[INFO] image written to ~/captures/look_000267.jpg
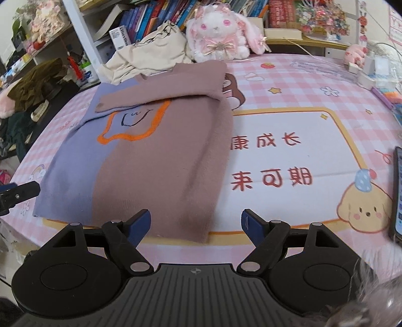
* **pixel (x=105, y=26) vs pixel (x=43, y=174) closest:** Pixel (x=43, y=174).
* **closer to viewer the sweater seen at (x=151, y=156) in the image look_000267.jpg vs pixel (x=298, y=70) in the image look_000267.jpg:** The sweater seen at (x=151, y=156) in the image look_000267.jpg.
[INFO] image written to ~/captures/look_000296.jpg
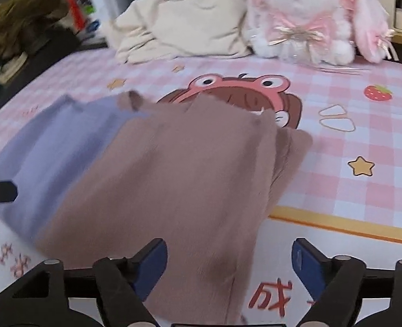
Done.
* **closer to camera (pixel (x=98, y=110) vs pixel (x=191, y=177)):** Pixel (x=191, y=177).
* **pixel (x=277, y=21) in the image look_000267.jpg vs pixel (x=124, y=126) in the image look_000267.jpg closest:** Pixel (x=124, y=126) in the image look_000267.jpg.
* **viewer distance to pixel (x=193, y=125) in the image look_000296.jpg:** 308 mm.
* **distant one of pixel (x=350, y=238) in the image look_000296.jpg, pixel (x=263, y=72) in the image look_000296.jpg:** Pixel (x=263, y=72) in the image look_000296.jpg.
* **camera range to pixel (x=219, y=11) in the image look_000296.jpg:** 453 mm.
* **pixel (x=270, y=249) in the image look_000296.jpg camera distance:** 207 mm.
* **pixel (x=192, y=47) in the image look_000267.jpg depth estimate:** 455 mm.
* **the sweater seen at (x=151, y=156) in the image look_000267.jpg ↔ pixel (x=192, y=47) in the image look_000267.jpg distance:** 385 mm.
